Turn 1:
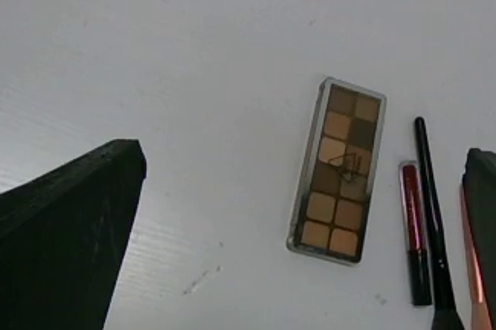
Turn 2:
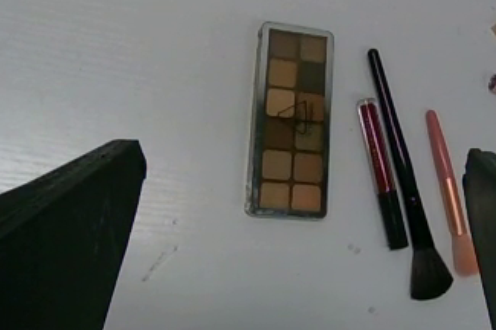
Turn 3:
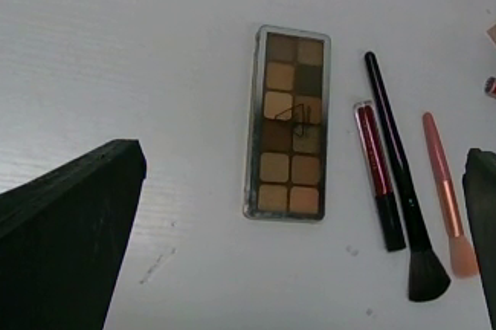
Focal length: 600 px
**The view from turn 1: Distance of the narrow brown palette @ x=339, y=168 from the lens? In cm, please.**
43.3 cm

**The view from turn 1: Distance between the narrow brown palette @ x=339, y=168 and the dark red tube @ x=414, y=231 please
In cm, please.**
7.1 cm

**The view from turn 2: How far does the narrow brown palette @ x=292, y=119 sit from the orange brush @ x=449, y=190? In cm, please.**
12.2 cm

